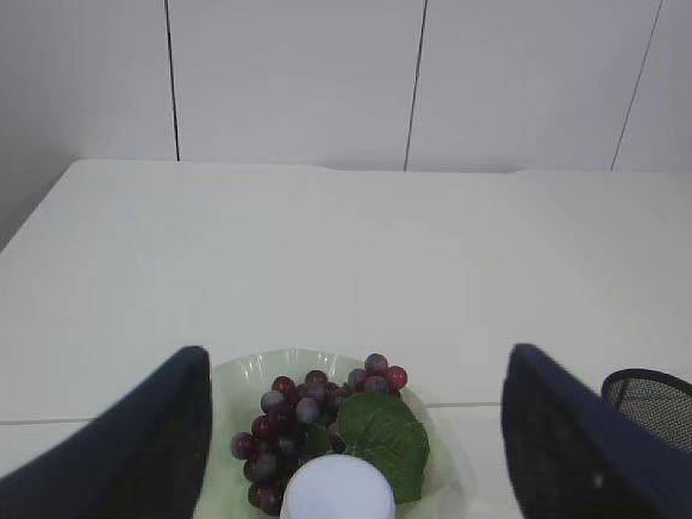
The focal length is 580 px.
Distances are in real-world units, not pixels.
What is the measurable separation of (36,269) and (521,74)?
80.4 cm

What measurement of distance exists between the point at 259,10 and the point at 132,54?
0.210 m

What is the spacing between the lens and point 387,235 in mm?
829

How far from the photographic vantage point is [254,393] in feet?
1.611

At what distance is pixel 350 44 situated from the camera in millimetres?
941

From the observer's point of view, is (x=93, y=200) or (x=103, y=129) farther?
(x=103, y=129)

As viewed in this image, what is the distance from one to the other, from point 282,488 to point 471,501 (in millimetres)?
148

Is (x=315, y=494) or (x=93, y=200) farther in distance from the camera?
(x=93, y=200)

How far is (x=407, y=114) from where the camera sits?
39.96 inches

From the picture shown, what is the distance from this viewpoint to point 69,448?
82 millimetres

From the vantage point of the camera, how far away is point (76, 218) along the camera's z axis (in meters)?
0.810

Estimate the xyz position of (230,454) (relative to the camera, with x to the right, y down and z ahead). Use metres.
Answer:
(-0.090, 0.152, 0.470)

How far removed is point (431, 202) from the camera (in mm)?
937

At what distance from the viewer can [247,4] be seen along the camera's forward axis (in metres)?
0.891

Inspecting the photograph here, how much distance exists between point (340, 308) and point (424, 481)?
286 mm

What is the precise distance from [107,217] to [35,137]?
0.274m

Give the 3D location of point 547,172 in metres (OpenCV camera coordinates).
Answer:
(0.377, -0.164, 1.094)

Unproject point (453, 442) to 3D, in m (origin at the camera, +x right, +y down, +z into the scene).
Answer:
(0.091, 0.154, 0.507)

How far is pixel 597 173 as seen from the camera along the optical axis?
1.106 meters

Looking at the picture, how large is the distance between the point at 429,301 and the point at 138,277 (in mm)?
342

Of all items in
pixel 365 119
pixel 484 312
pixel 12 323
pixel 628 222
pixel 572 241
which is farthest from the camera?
pixel 365 119

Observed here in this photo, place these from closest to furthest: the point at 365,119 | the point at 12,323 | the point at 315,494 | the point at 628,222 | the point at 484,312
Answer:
1. the point at 315,494
2. the point at 12,323
3. the point at 484,312
4. the point at 628,222
5. the point at 365,119

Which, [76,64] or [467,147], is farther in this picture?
[467,147]
